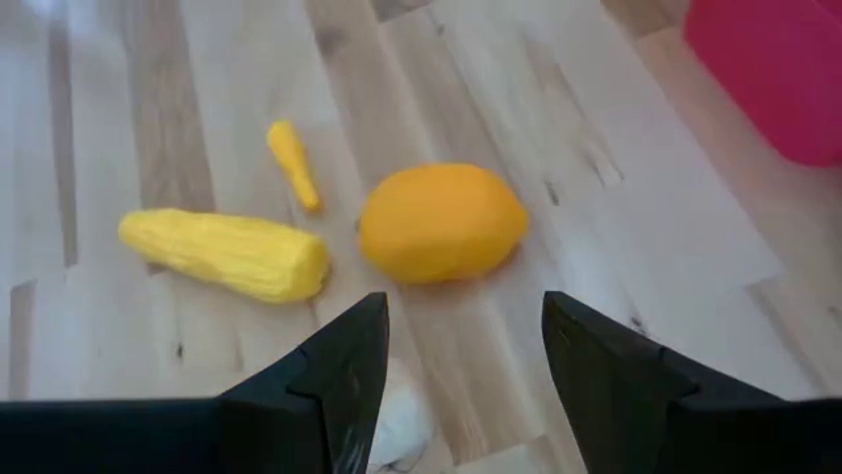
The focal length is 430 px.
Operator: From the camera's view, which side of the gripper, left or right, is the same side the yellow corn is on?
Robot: left
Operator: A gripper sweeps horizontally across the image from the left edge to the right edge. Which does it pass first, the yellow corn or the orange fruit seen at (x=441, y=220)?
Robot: the yellow corn
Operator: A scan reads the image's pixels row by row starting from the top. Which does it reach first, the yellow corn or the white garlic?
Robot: the yellow corn
